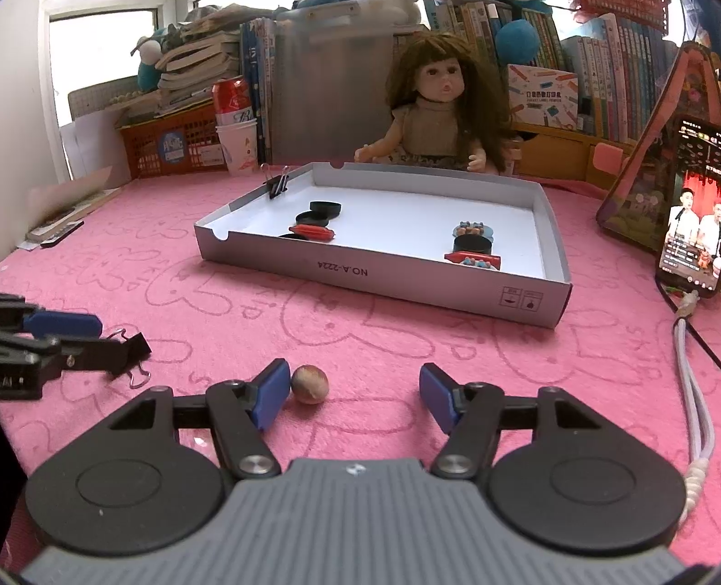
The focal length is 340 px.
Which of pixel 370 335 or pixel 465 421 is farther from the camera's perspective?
pixel 370 335

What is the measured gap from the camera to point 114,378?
17.5 centimetres

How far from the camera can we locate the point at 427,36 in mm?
349

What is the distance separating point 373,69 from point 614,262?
0.463m

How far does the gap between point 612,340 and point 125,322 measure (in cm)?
36.1

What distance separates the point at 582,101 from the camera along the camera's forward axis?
38.7 centimetres

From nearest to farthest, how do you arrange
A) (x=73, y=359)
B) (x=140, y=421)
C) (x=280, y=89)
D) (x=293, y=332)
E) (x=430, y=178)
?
(x=140, y=421) < (x=73, y=359) < (x=293, y=332) < (x=430, y=178) < (x=280, y=89)

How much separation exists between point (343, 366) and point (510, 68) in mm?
503

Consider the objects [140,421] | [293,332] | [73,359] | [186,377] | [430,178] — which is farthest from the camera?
[430,178]

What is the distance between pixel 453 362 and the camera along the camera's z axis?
7.27 inches

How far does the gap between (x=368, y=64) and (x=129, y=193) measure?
1.769 ft

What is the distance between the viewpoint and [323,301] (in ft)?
0.776

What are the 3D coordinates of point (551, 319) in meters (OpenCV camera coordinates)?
(0.125, 0.018, 0.196)

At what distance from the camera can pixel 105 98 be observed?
57.0cm

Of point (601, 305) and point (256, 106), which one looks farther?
point (256, 106)

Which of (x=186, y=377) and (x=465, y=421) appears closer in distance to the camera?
(x=465, y=421)

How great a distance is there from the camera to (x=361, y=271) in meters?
0.231

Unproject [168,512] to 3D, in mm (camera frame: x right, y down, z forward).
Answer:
(-31, 36, 39)

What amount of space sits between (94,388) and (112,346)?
0.044 meters

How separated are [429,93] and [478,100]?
0.069m

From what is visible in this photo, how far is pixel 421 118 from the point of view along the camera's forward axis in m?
0.428

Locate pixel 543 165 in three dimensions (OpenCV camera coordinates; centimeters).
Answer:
(29.1, -20.0, 45.6)

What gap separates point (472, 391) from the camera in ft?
0.314
